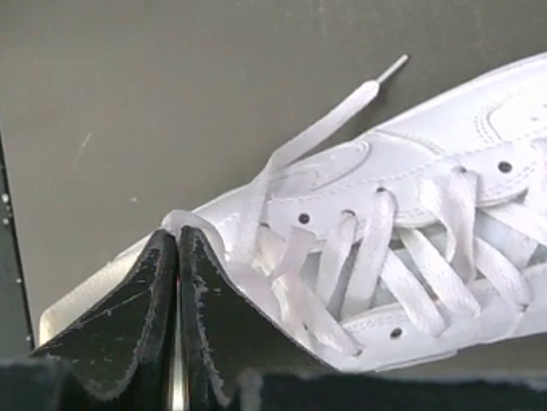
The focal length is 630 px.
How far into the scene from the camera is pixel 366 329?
0.20 m

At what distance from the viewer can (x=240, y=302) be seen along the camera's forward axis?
0.10 meters

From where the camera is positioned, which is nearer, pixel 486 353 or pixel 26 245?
pixel 486 353

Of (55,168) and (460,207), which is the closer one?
(460,207)

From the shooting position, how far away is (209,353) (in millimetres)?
81

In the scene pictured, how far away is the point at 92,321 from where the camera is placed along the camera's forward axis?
90 millimetres

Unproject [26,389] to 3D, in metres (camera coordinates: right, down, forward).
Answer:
(-0.013, 0.010, 0.032)

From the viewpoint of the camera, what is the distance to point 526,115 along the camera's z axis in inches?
8.61

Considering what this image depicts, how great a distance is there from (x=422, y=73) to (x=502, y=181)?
0.10 m

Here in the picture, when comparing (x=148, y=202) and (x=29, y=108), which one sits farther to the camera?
(x=29, y=108)

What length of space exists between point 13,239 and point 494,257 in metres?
0.32

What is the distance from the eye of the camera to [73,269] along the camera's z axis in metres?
0.38

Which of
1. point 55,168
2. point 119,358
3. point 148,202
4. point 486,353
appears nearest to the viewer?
point 119,358

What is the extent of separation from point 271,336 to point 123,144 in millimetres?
293

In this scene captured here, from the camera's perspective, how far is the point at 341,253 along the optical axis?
0.20 meters

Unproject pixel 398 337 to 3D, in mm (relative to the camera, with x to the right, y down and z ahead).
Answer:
(37, 40, 200)

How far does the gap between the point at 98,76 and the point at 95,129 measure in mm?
32

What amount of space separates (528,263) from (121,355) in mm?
152

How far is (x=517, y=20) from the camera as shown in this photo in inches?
10.64

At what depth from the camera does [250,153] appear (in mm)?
327

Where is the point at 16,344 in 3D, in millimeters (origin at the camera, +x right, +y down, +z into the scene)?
(-169, 91, 404)

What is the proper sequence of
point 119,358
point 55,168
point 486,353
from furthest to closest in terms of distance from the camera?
point 55,168, point 486,353, point 119,358

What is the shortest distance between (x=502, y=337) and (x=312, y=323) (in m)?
0.06
